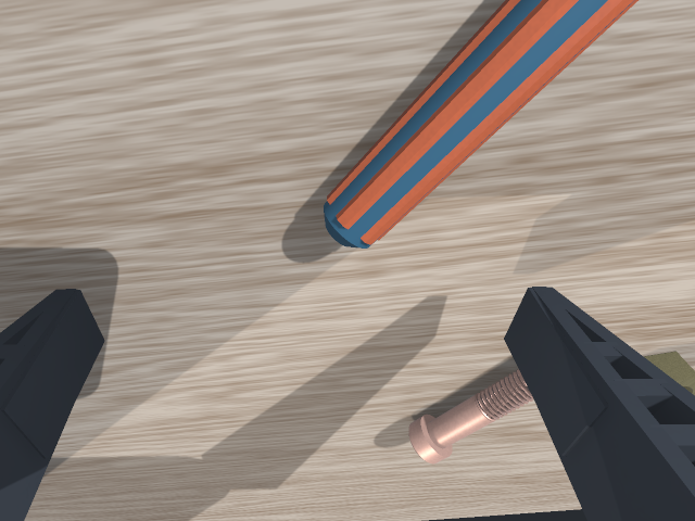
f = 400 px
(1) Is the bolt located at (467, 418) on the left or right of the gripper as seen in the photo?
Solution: right
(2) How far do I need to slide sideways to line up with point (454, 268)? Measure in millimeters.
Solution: 40 millimeters right
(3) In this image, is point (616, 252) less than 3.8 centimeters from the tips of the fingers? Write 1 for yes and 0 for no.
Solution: 0
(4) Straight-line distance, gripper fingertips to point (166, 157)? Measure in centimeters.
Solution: 5 centimeters
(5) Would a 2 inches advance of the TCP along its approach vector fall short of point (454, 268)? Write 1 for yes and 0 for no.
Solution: 0
